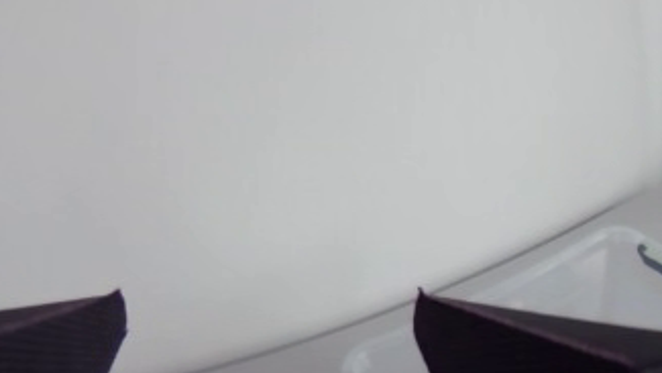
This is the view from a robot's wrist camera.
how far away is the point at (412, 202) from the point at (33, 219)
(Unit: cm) 46.2
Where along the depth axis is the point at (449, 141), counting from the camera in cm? 57.3
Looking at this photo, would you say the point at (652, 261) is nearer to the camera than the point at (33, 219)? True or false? true
